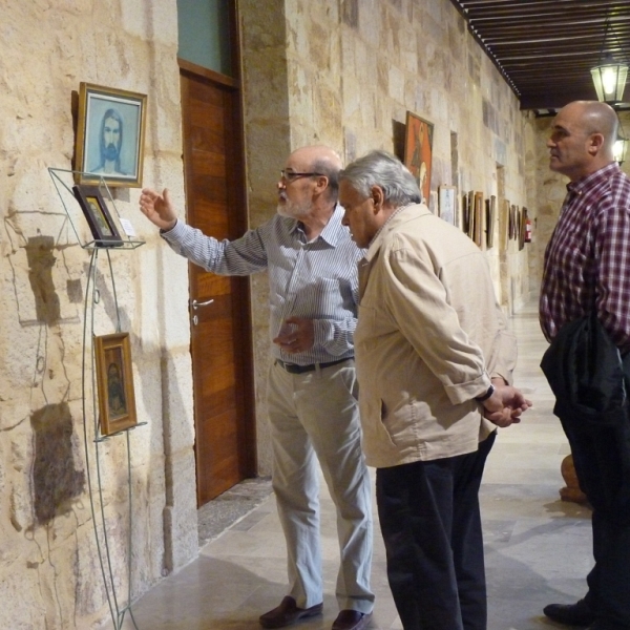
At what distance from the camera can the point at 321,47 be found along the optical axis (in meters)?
5.73

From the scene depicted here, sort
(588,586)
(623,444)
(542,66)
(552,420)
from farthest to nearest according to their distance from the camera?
(542,66), (552,420), (588,586), (623,444)

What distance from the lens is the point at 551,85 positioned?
15734 millimetres

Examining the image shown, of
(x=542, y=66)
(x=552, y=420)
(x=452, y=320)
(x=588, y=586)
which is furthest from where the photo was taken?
(x=542, y=66)

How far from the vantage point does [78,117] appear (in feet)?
10.1

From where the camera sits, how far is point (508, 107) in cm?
1522

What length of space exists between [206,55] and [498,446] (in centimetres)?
295

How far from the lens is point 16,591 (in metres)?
2.77

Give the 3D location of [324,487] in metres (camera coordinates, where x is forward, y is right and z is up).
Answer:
(5.04, 0.05, -0.92)

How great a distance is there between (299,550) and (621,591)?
1047 millimetres

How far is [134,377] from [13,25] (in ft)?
4.22

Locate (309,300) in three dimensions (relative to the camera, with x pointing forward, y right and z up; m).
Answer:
(3.11, -0.02, 0.05)

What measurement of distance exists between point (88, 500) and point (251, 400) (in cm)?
212

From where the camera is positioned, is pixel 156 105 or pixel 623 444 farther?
pixel 156 105

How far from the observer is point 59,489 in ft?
9.81

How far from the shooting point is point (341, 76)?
6.31 metres

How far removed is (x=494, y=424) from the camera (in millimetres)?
2535

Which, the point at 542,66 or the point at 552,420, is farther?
the point at 542,66

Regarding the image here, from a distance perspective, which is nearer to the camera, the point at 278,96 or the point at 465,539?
the point at 465,539

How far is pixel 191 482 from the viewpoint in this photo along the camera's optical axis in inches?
151

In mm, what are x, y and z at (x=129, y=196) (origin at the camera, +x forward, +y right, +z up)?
(3428, -668, 426)

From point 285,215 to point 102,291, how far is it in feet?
2.25

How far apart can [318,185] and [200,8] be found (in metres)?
2.13
